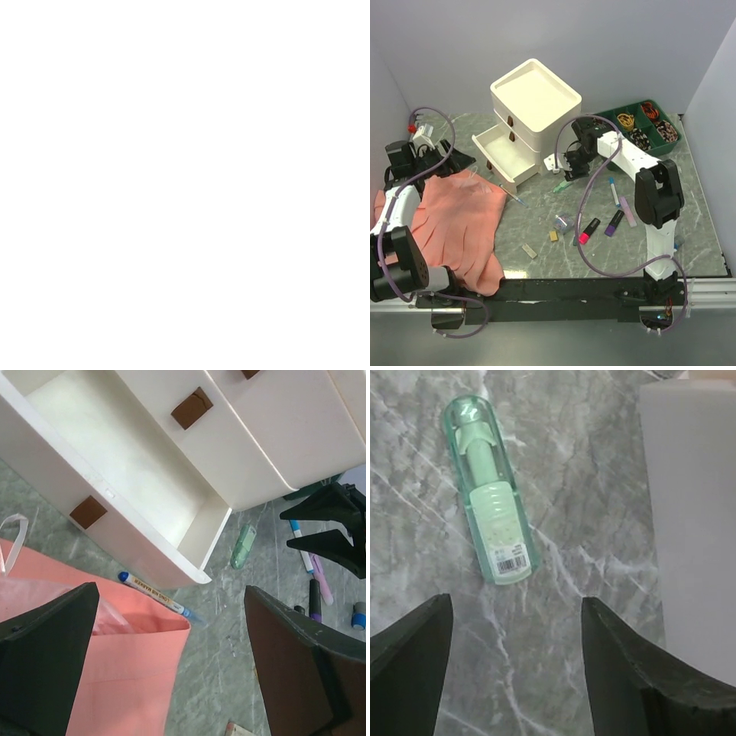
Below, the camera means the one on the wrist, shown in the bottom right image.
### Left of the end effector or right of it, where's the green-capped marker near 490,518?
Going by the photo, left.

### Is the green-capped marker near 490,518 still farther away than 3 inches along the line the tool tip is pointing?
no

